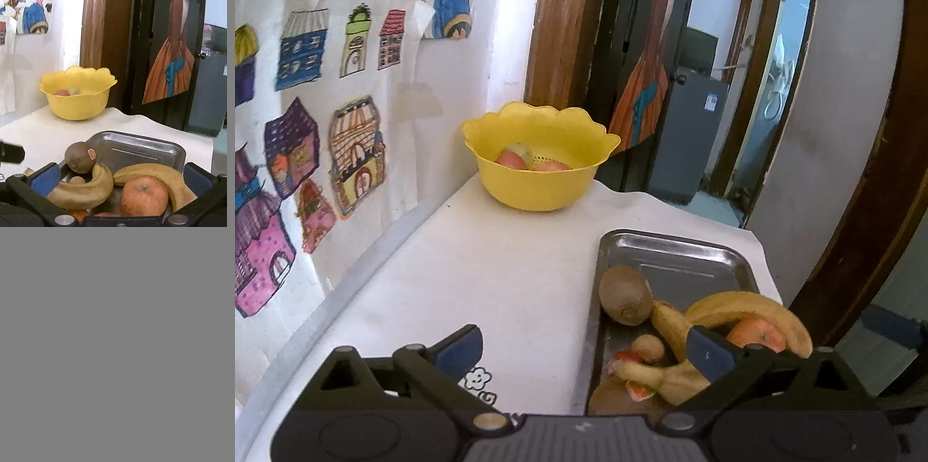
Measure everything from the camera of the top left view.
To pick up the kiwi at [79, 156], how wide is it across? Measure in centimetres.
5.3 cm

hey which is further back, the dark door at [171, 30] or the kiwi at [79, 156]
the dark door

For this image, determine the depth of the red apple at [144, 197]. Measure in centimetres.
21.7 cm

